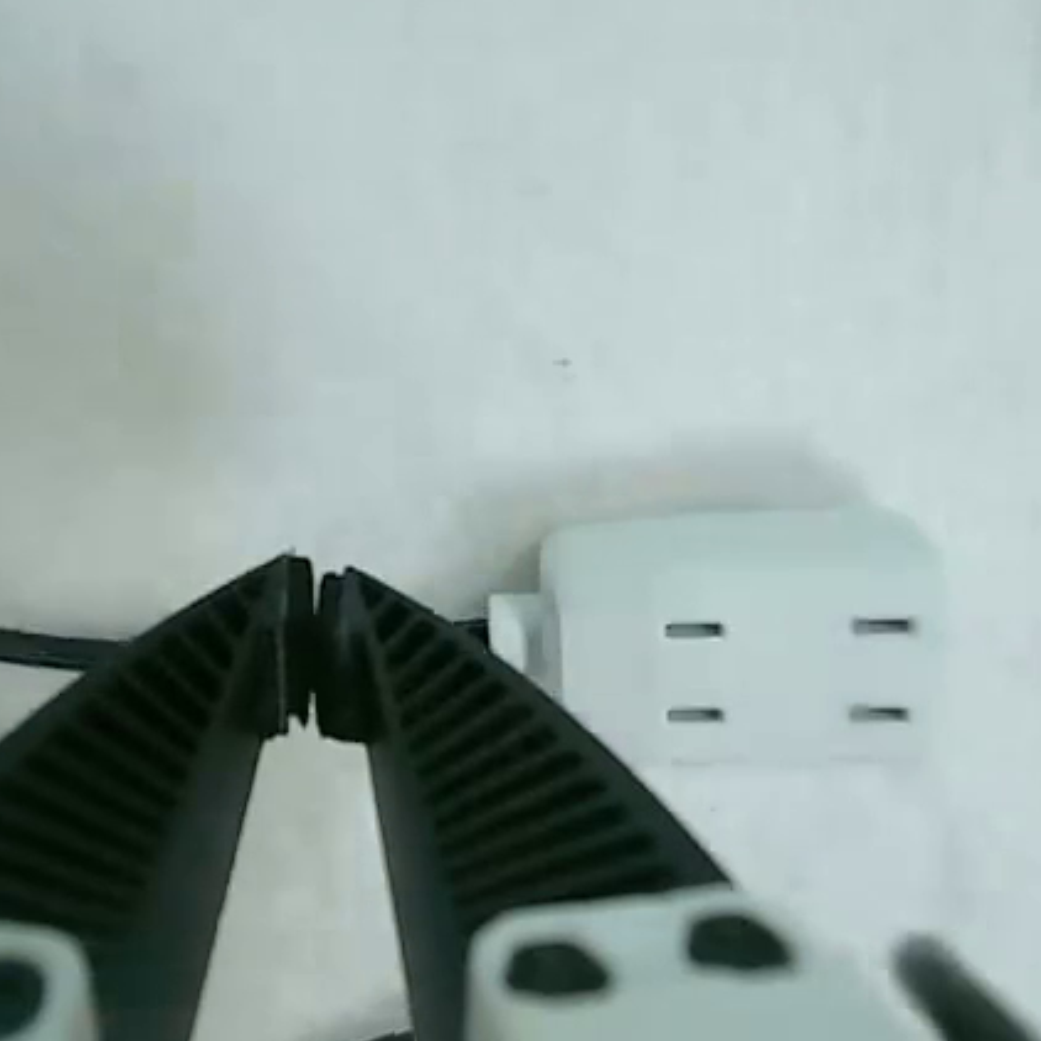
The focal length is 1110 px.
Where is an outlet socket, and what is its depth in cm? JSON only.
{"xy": [738, 642], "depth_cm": 14.8}
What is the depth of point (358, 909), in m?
0.178
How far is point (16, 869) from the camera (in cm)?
8.7
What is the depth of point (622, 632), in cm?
14.8
